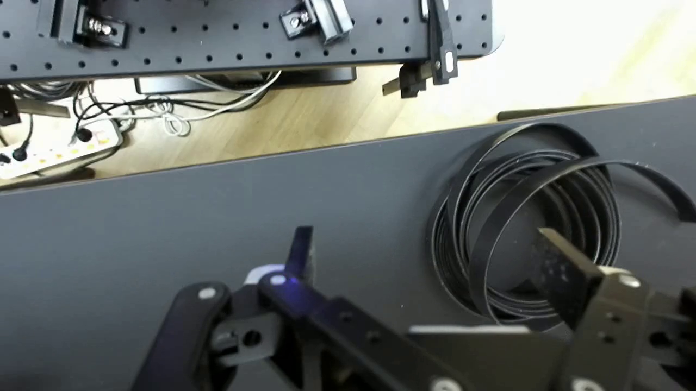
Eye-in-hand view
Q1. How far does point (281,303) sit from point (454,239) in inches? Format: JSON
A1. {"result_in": 13.8}

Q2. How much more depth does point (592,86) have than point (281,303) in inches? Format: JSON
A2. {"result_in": 52.3}

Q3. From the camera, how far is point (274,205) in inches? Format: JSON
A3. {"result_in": 17.7}

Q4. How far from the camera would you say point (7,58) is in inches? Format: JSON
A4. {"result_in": 14.7}

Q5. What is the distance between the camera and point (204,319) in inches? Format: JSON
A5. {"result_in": 3.8}

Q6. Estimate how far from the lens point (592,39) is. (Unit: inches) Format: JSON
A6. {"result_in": 55.2}

